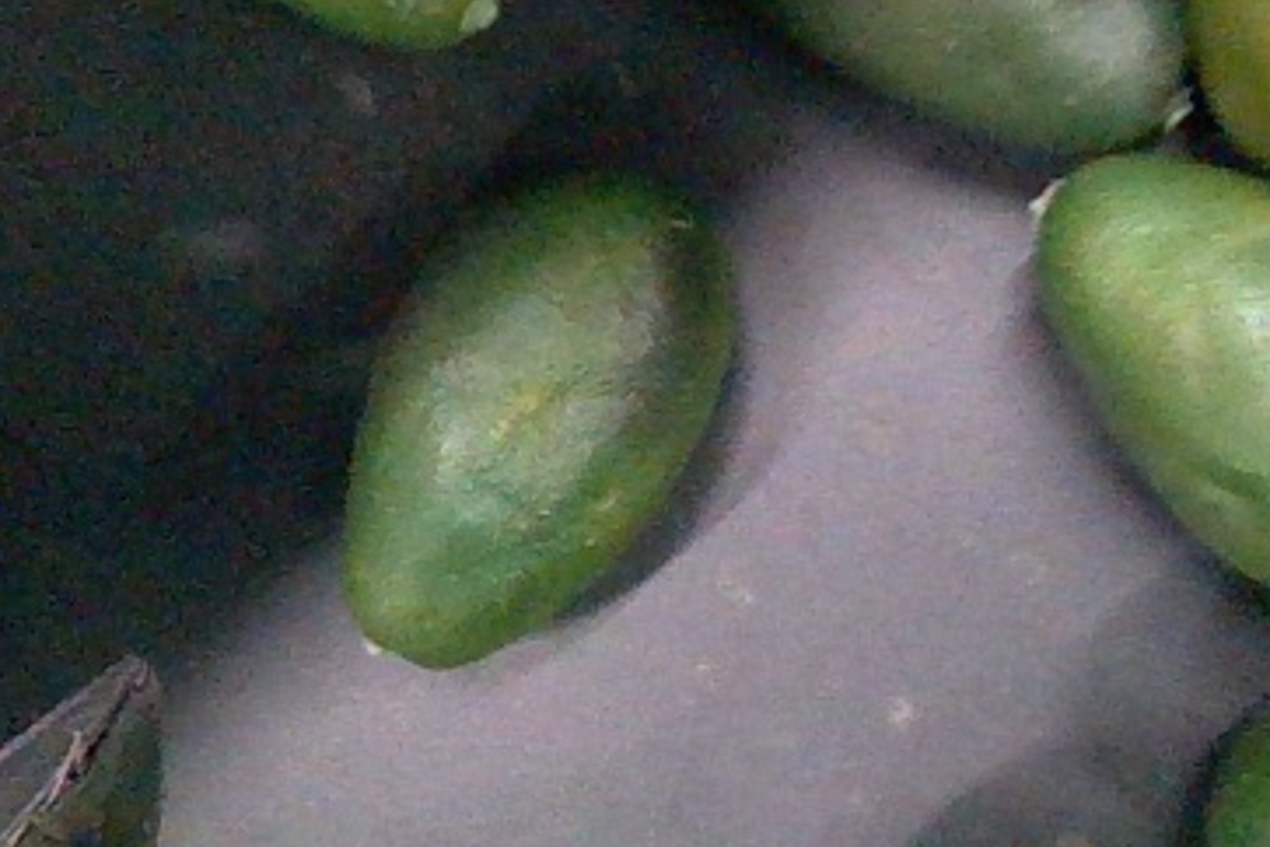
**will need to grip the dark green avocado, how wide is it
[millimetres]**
57

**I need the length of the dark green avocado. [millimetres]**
92

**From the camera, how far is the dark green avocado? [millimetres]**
225

